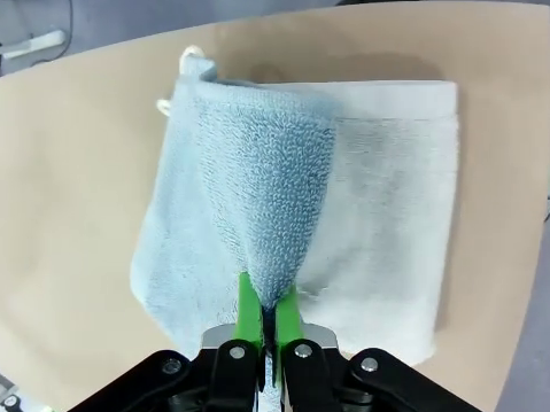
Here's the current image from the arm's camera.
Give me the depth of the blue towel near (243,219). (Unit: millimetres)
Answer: 131 mm from the camera.
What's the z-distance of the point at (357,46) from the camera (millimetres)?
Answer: It's roughly 235 mm from the lens.
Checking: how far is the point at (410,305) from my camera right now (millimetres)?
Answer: 246 mm or so.
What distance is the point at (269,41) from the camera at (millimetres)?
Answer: Approximately 256 mm.
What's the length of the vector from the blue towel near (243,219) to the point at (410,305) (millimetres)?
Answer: That's roughly 160 mm.
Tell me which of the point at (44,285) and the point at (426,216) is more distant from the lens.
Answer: The point at (44,285) is further away.
